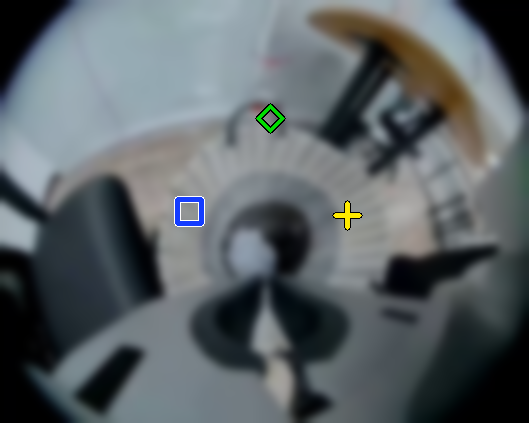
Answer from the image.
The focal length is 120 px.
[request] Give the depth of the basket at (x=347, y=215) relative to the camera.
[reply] approximately 13.0 inches
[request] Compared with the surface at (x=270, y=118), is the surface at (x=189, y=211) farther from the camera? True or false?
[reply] false
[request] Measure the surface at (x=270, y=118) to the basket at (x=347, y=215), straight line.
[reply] approximately 28.8 inches
